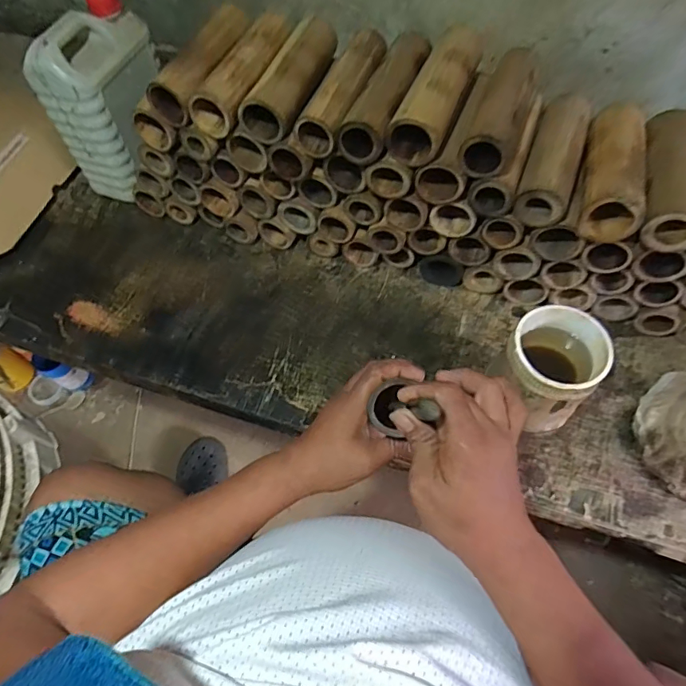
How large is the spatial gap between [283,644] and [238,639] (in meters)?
0.028

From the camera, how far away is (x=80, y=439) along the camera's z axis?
114.9 centimetres

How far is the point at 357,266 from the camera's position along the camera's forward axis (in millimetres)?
699

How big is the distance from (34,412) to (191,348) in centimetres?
83.6

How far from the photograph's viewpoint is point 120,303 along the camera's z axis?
2.229 feet

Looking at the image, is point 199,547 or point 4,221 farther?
point 4,221

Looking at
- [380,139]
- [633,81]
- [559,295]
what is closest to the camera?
[380,139]

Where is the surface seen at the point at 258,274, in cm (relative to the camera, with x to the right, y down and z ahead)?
(-12.5, -10.0, 69.5)

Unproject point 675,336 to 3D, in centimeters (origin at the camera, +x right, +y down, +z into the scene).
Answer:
(43.0, -0.8, 63.3)

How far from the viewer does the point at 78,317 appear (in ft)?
2.195

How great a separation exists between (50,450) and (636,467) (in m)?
0.756

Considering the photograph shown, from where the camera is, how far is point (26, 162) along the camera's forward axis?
74.1cm

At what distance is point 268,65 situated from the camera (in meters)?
0.573

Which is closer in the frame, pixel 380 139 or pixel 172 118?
pixel 380 139

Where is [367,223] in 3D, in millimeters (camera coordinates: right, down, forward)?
(31, -154, 622)

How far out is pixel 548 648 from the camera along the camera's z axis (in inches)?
11.21

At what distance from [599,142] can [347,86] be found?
11.42 inches

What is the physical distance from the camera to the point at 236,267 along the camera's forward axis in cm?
70.5

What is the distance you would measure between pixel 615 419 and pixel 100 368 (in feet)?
2.142

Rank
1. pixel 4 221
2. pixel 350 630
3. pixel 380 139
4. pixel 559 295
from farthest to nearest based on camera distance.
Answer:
pixel 4 221 > pixel 559 295 > pixel 380 139 > pixel 350 630

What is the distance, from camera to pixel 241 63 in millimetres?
563

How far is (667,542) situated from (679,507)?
0.040 m

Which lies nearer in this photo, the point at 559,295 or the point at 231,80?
the point at 231,80
